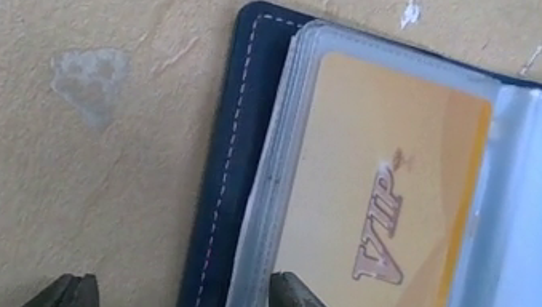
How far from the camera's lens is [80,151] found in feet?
0.480

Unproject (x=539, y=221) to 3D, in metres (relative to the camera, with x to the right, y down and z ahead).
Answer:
(0.072, 0.018, 0.190)

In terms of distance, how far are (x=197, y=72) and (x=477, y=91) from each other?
0.244ft

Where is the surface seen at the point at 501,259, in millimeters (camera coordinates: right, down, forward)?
(61, 28, 188)

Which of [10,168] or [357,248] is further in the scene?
[357,248]

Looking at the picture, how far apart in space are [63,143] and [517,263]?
12.3 centimetres

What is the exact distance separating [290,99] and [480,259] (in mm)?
71

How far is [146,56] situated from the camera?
151 millimetres

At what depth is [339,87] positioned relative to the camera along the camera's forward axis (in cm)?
16.4

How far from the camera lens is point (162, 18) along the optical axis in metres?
0.152

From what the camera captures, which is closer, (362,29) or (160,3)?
(160,3)

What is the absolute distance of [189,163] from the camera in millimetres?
158

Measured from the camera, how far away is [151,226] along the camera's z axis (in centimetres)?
15.5

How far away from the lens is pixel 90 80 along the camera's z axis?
0.146 m

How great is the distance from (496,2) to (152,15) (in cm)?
9.8

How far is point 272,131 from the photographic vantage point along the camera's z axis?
159 millimetres

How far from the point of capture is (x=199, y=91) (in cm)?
15.7

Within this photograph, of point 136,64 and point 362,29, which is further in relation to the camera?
point 362,29

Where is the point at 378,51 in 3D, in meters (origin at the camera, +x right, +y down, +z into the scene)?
(0.025, -0.024, 0.168)

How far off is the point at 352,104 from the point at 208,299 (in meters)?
0.057

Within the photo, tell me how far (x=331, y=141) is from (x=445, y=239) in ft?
0.140
